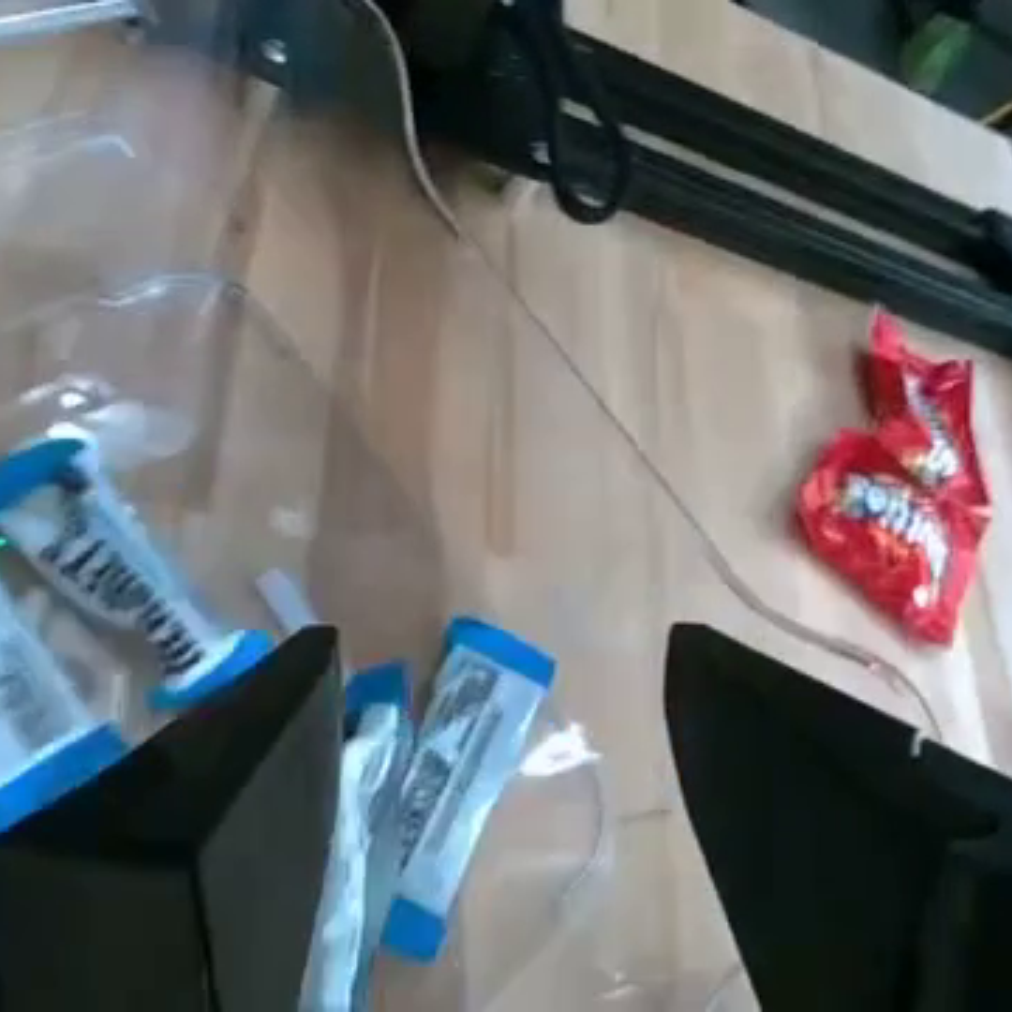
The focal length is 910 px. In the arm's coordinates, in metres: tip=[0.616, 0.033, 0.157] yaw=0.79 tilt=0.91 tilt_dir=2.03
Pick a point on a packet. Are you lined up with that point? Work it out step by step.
Packet: at (898, 535)
Spot straight below the gripper: (248, 833)
Gap right in the image ≈ 0.245 m
Gap up in the image ≈ 0.123 m
Image right, in the arm's axes = (cos(yaw), sin(yaw)) = (cos(0.79), sin(0.79)) = (0.704, 0.710)
Image up, in the arm's axes = (-sin(yaw), cos(yaw)) = (-0.710, 0.704)
Move = gap right × image right + gap up × image up = 0.245 × (0.704, 0.710) + 0.123 × (-0.710, 0.704) = (0.085, 0.261) m
New position = tip + move = (0.616, 0.033) + (0.085, 0.261) = (0.701, 0.294) m
Length of the move = √(0.085² + 0.261²) = 0.274 m
Lined up (within 0.02 m)? 0.274 ≥ 0.02, so no
